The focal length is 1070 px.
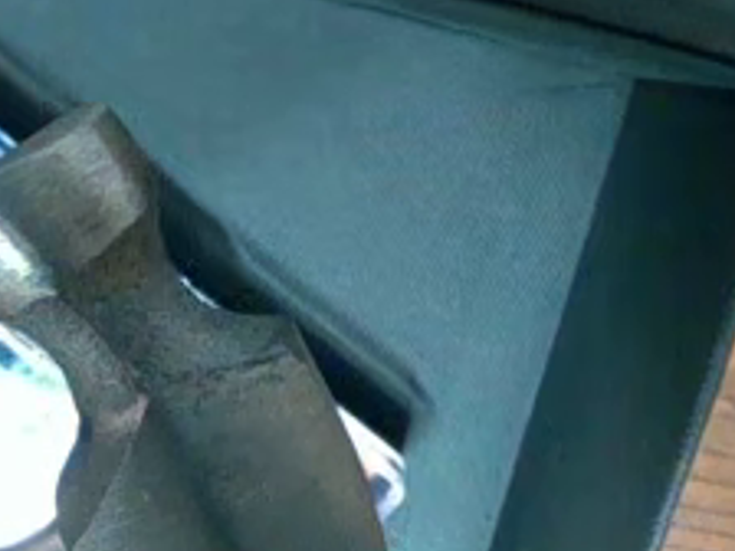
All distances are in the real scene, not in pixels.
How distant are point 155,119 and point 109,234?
4.78 inches

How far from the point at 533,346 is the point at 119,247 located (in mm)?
138

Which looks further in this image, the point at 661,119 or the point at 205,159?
the point at 205,159

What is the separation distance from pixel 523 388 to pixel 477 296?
21 mm

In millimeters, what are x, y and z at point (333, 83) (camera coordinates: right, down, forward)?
(-6, -35, 197)

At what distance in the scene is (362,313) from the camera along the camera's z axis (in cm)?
20.6

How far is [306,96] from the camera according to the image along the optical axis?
197 millimetres

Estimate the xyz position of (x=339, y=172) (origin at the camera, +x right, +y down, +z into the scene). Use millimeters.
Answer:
(-5, -19, 200)

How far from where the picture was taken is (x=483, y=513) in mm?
214

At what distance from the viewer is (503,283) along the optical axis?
8.08 inches

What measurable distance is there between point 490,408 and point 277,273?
4.9 centimetres

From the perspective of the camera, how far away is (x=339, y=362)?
20.8 centimetres

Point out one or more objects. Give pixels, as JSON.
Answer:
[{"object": "box wall", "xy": [687, 339]}]

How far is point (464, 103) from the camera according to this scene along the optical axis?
198 mm

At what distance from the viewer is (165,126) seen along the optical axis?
0.197 metres

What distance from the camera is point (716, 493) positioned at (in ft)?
0.708

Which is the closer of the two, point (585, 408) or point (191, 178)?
point (585, 408)

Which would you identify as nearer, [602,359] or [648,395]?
[648,395]
